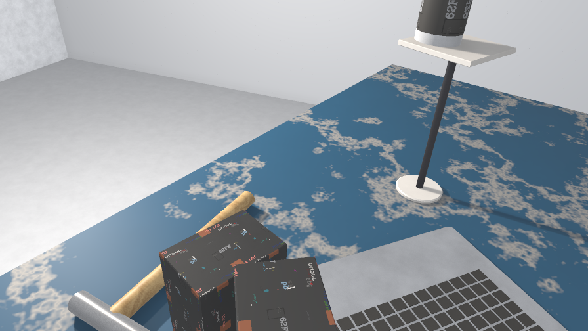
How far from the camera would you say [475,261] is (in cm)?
57.0

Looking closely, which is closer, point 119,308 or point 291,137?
point 119,308

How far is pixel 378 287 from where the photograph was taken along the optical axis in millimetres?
520

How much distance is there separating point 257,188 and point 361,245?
21.5 cm

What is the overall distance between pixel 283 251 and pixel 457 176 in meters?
0.527

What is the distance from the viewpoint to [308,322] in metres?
0.255

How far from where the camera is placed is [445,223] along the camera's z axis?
655mm

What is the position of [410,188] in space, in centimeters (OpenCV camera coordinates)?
(21.0, 4.1, 72.2)

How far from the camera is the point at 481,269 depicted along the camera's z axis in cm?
55.6

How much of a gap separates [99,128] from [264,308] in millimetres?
2604

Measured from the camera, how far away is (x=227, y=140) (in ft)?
8.159

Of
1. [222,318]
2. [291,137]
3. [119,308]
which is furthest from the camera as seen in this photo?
[291,137]

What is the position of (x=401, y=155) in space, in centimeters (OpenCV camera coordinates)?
(22.5, -2.1, 83.5)

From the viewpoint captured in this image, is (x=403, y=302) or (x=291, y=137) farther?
(x=291, y=137)

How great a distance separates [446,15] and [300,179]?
360 millimetres

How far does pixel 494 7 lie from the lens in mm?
2316

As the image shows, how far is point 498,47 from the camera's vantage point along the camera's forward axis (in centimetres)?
58.1
